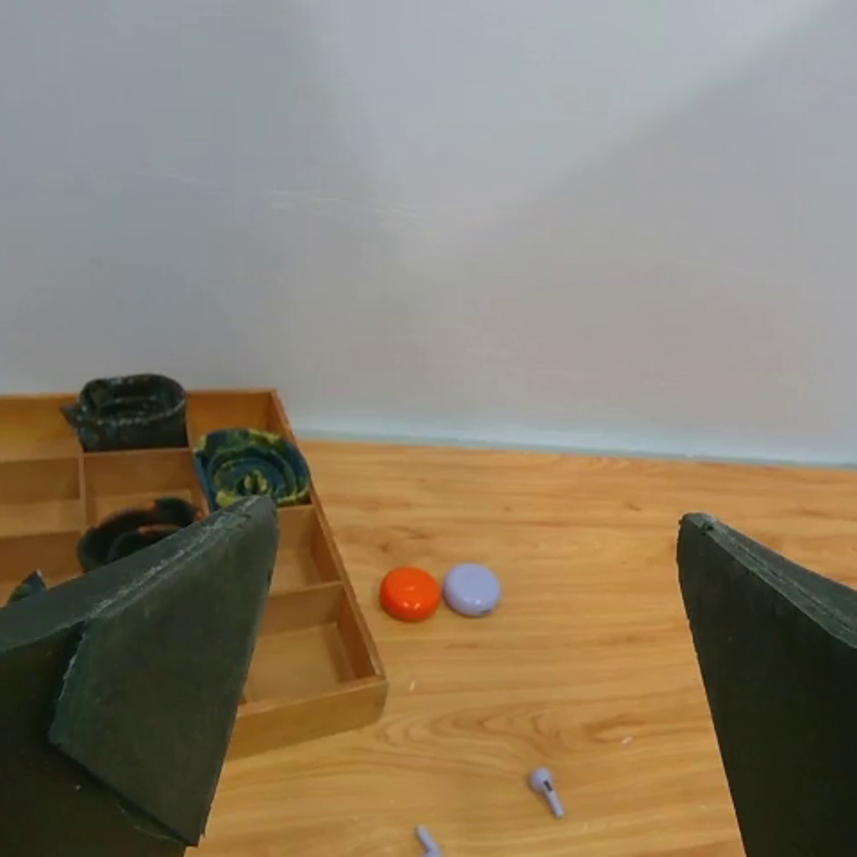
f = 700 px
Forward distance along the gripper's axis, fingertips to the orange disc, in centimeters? approximately 18.2 centimeters
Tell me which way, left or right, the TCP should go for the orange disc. left
